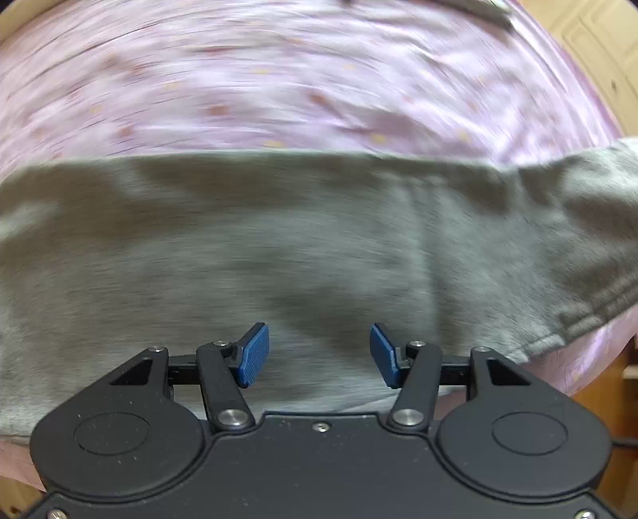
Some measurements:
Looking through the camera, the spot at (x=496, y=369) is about 0.080 metres away.
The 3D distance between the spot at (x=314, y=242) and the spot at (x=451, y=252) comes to 0.094 metres.
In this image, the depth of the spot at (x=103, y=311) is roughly 0.153 metres.
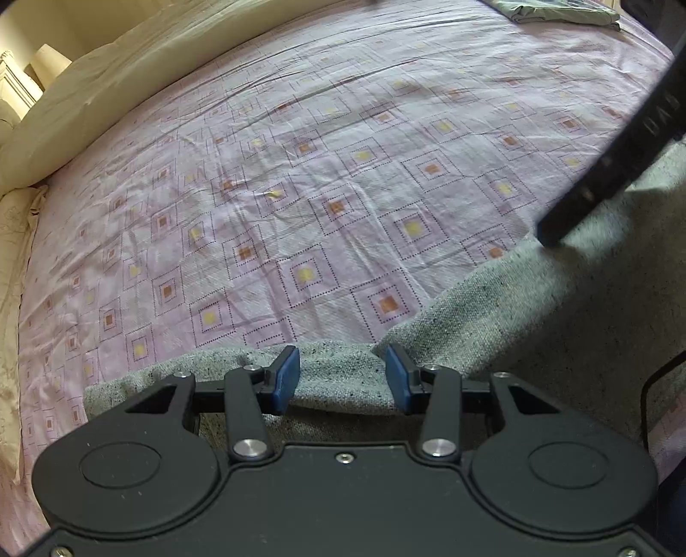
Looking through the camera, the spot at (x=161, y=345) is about 0.223 metres away.
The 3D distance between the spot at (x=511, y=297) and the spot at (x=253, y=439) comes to 0.130 metres.
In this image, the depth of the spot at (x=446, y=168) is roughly 0.231 metres.
